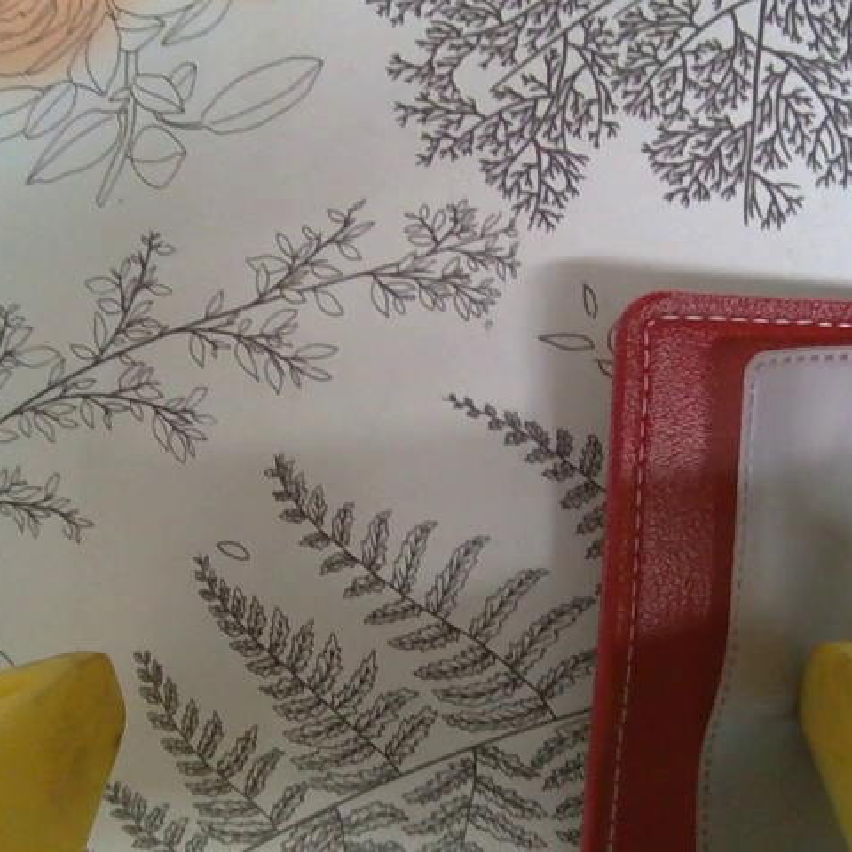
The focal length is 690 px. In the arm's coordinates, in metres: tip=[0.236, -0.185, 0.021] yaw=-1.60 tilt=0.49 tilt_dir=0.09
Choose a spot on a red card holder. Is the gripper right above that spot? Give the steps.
Red card holder: pixel (684, 345)
Going straight down, the gripper lands at: (464, 659)
Offset right in the image ~ 0.031 m
Offset up in the image ~ 0.045 m
Image right, in the arm's axes = (cos(yaw), sin(yaw)) = (cos(-1.60), sin(-1.60)) = (-0.029, -1.000)
Image up, in the arm's axes = (-sin(yaw), cos(yaw)) = (1.000, -0.029)
Move = offset right * image right + offset up * image up = 0.031 * (-0.029, -1.000) + 0.045 * (1.000, -0.029) = (0.044, -0.032) m
Goal = tip + move = (0.236, -0.185) + (0.044, -0.032) = (0.280, -0.217) m
Length of the move = sqrt(0.044**2 + (-0.032)**2) = 0.054 m
Lined up (within 0.02 m)? 0.054 >= 0.02, so no
